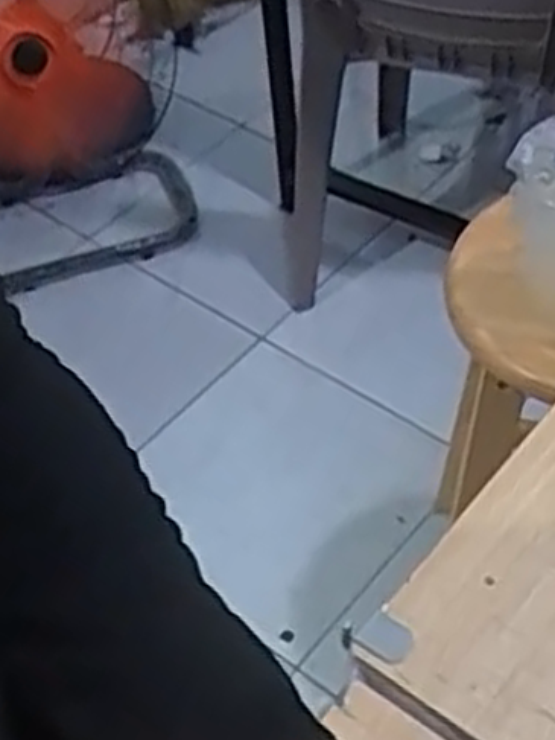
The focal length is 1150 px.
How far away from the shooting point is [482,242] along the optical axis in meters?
1.072

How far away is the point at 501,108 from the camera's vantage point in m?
2.339

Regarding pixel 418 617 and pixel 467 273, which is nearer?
pixel 418 617

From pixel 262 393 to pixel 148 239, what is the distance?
44.5 centimetres

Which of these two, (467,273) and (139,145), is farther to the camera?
(139,145)

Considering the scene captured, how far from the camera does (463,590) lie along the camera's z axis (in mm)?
606

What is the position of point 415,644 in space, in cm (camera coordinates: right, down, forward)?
(7.1, 13.9, 59.0)

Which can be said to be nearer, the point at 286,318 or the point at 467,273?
the point at 467,273

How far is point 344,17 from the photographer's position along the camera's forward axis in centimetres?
165.9

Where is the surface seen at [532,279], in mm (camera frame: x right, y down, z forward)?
(231, -82, 1031)

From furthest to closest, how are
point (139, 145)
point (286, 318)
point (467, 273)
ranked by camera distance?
point (139, 145) > point (286, 318) > point (467, 273)

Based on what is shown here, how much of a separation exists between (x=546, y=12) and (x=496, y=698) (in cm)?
115.3

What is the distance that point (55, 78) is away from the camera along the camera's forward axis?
1.866m

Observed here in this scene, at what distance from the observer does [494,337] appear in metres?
1.008

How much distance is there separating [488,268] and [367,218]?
1049 mm

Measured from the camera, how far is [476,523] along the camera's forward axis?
628 millimetres

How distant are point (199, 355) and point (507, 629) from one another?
4.648 ft

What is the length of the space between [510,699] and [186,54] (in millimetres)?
2300

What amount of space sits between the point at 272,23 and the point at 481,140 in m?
0.703

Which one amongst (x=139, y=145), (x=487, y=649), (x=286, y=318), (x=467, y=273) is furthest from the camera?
(x=139, y=145)

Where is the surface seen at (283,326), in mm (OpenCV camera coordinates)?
(11, -74, 1943)

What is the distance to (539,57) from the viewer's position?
1.561 meters

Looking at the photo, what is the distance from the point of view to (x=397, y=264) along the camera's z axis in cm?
204.0
